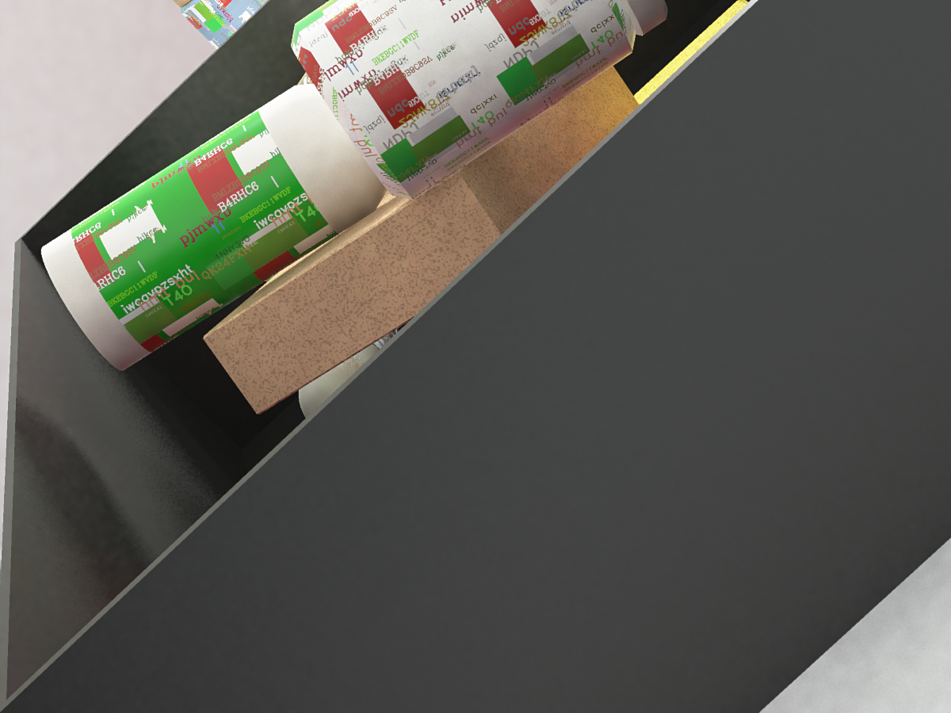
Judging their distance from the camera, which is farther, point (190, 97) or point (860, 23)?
point (190, 97)

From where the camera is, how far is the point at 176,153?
1284mm

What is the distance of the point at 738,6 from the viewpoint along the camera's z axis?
114.2 cm

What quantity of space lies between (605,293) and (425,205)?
24.7cm

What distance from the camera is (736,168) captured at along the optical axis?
28.01 inches

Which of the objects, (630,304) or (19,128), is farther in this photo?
(19,128)

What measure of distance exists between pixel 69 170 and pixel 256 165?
3460 millimetres

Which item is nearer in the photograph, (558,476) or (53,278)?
(558,476)

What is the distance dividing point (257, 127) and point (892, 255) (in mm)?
365

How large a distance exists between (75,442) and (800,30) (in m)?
0.446

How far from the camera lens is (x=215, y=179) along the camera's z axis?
1.009m

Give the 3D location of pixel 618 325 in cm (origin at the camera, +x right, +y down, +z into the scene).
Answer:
(4.2, -0.9, 71.9)

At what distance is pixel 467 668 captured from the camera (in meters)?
0.741

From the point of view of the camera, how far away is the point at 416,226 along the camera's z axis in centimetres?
95.6

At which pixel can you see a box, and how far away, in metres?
(404, 252), 0.962 metres

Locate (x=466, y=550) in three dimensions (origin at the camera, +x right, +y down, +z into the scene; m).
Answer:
(-0.003, 0.058, 0.731)

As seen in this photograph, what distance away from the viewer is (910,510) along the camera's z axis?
0.752m

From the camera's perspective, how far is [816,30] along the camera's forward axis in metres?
0.704
